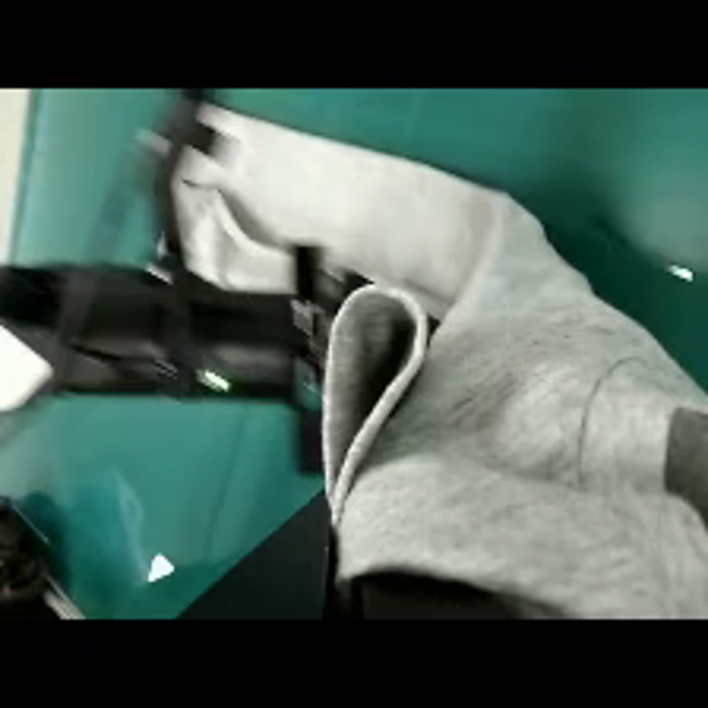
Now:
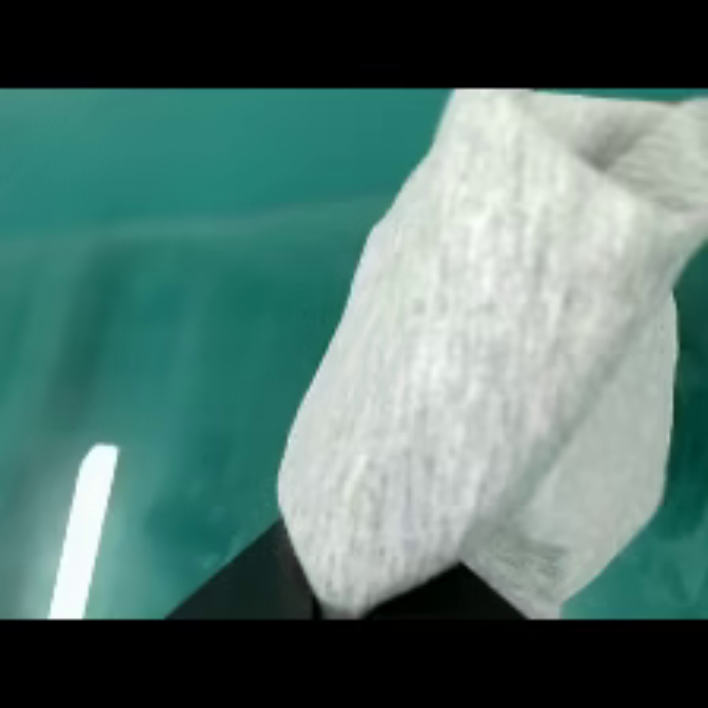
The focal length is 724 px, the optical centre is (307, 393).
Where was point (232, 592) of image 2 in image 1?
on the gripper
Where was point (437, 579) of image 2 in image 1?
on the gripper
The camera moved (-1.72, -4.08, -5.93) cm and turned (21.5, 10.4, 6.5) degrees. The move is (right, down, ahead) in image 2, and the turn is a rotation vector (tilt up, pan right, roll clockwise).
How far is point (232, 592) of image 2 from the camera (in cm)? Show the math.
Match in image 1: it moves with the camera, so can't triangulate
Depth by eye ≈ 13.5 cm
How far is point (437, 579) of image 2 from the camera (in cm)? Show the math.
Match in image 1: it moves with the camera, so can't triangulate
Depth by eye ≈ 13.8 cm
